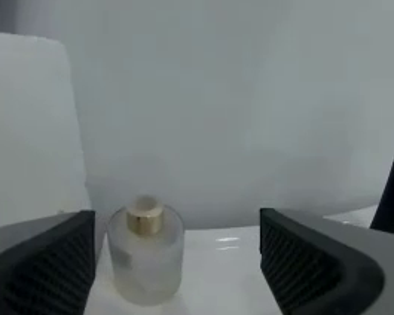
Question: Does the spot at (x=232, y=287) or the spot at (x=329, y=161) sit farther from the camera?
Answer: The spot at (x=329, y=161)

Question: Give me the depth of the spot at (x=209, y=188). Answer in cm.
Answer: Roughly 31.6cm

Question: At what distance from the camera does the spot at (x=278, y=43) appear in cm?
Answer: Roughly 24.1cm

